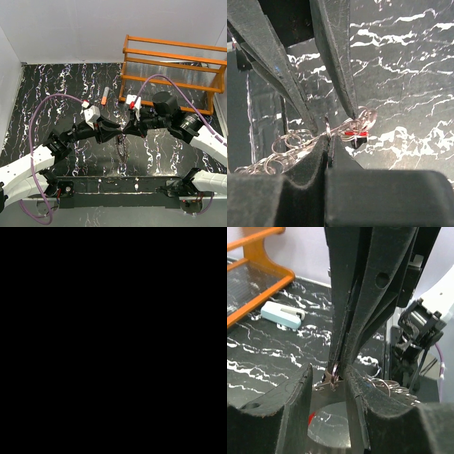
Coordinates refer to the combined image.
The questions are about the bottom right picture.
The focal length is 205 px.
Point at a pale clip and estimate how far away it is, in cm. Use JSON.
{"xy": [281, 314], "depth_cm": 50.5}
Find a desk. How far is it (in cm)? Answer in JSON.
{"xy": [252, 354], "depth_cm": 43.9}
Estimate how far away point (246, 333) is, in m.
0.478
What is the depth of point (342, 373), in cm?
15.5
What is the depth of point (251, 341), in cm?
46.4
